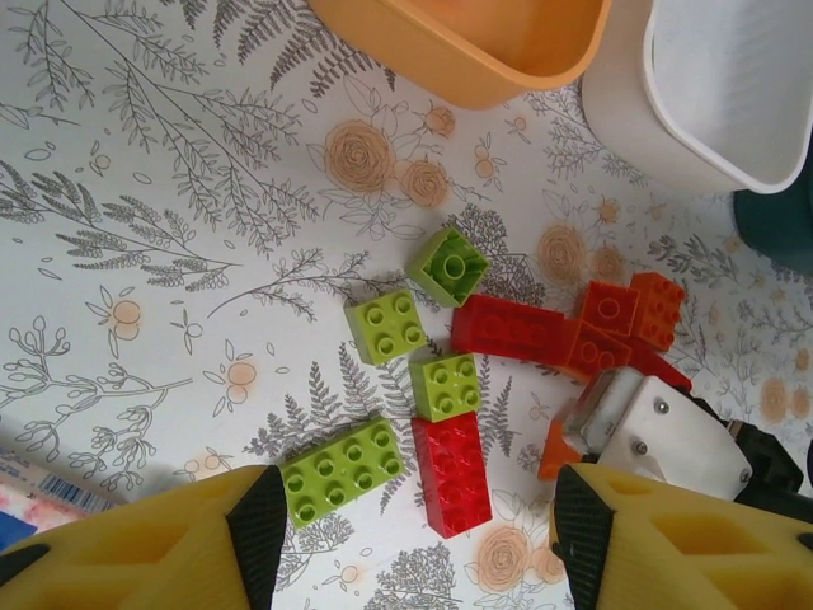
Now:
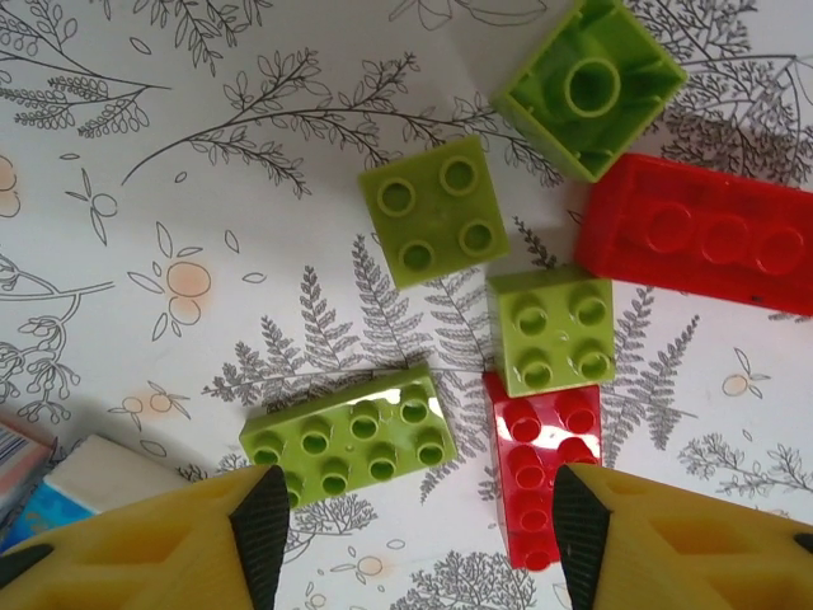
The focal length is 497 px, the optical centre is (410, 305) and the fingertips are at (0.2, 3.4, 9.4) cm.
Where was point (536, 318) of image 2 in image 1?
[443, 375]
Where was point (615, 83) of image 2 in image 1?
[463, 265]
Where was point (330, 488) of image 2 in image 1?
[334, 500]
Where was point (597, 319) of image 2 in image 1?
[470, 373]
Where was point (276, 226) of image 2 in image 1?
[297, 339]
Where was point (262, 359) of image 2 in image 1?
[284, 422]
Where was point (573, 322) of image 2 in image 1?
[460, 376]
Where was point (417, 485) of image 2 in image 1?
[378, 501]
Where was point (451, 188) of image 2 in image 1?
[400, 311]
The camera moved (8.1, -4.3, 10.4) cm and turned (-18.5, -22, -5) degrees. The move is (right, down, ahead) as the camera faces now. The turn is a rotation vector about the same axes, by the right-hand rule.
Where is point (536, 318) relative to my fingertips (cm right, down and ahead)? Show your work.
In image 1: (443, 375)
Lens distortion: small
With the camera's turn undone = (443, 375) rotated by (18.5, 22, 5) degrees = (653, 222)
Disparity in x = 653 - 536 = 117 px
Pixels from centre = 653 - 410 = 243 px
Depth = (focal length × move right - pixels from centre × move ahead) / disparity = (497 × 8.1 - 243 × 10.4) / 117 = (4025.7 - 2527.2) / 117 = 1498.5 / 117 = 12.8 cm
Right of the camera = (x - centre x) × depth / focal length = (536 - 410) × 12.8 / 497 = 3.2 cm
Down from the camera = (y - centre y) × depth / focal length = (318 - 305) × 12.8 / 497 = 0.3 cm
From the fingertips = (right, down, depth) - fingertips = (3.2, 0.3, 12.8) - (0.2, 3.4, 9.4) = (3.0, -3.1, 3.4) cm
Is that point where the fingertips would close? no
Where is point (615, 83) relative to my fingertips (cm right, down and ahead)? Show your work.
In image 1: (463, 265)
Lens distortion: small
With the camera's turn undone = (463, 265) rotated by (18.5, 22, 5) degrees = (705, 89)
Disparity in x = 705 - 615 = 90 px
Pixels from centre = 705 - 410 = 295 px
Depth = (focal length × move right - pixels from centre × move ahead) / disparity = (497 × 8.1 - 295 × 10.4) / 90 = (4025.7 - 3068) / 90 = 957.7 / 90 = 10.6 cm
Right of the camera = (x - centre x) × depth / focal length = (615 - 410) × 10.6 / 497 = 4.4 cm
Down from the camera = (y - centre y) × depth / focal length = (83 - 305) × 10.6 / 497 = -4.7 cm
From the fingertips = (right, down, depth) - fingertips = (4.4, -4.7, 10.6) - (0.2, 3.4, 9.4) = (4.2, -8.1, 1.2) cm
Is that point where the fingertips would close? no
